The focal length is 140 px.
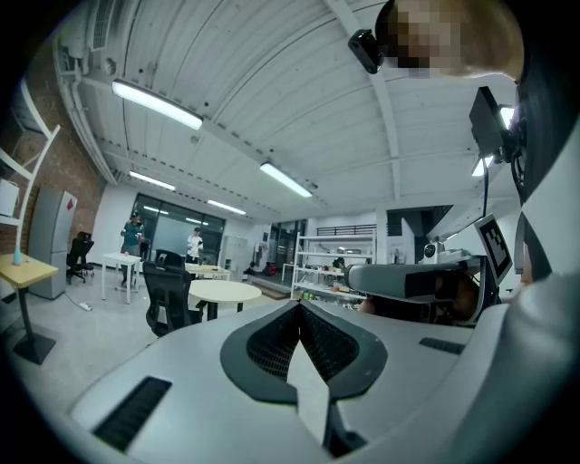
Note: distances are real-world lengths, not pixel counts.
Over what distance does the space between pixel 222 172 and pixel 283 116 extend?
1.982 meters

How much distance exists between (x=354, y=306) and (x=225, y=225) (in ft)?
17.157

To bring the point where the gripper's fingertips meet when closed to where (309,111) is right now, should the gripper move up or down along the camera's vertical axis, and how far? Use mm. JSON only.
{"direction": "up", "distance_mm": 1500}

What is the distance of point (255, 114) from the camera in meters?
1.376

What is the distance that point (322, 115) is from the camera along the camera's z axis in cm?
133.6

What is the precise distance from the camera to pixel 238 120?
4.732ft

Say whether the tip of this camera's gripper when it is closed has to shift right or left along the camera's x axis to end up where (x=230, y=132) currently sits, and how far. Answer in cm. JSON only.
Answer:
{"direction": "left", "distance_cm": 96.6}

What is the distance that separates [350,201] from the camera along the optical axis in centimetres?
353.3

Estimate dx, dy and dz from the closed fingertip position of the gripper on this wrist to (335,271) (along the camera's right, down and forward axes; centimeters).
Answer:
(89.9, 81.6, 284.2)

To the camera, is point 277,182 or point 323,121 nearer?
point 323,121

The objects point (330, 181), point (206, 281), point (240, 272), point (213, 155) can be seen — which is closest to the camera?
point (206, 281)

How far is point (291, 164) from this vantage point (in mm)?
2357

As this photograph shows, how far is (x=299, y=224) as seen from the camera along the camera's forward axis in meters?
6.707

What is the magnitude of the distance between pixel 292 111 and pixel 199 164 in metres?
2.274

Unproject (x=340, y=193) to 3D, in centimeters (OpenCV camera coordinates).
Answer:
(109.1, -96.4, 317.2)

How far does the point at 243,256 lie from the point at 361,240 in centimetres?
454.5

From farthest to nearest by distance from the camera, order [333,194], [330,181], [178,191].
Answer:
1. [178,191]
2. [333,194]
3. [330,181]

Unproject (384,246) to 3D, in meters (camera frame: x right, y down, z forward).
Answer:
(2.016, 0.318, 2.768)

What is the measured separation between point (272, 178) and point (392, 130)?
2357mm

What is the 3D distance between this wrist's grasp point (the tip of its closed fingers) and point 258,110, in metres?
2.023

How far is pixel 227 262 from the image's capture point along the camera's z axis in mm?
4896

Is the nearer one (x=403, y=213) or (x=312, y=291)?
(x=312, y=291)

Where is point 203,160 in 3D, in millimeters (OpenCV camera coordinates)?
(-1863, -1464, 2276)

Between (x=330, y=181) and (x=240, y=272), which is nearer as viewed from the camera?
(x=330, y=181)

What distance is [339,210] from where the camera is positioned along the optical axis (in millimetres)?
3726

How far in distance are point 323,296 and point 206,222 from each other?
5.034 metres

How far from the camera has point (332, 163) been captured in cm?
220.6
